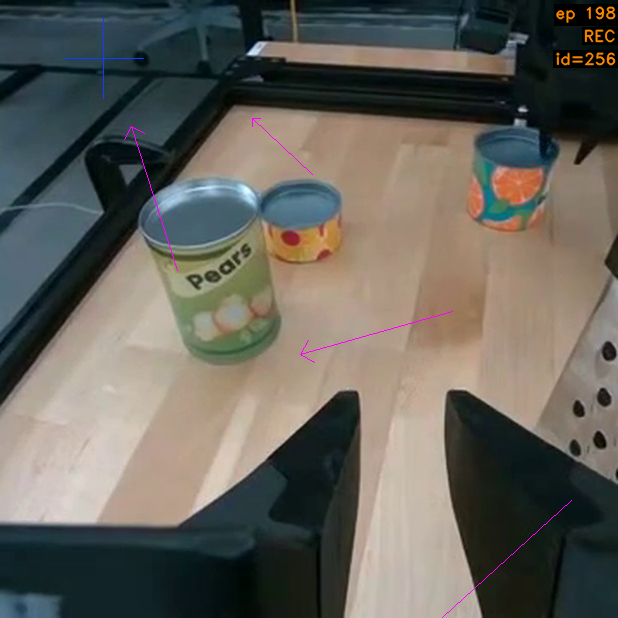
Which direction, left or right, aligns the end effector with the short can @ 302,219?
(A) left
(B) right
(A) left
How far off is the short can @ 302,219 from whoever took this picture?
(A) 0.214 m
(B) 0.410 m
(B) 0.410 m
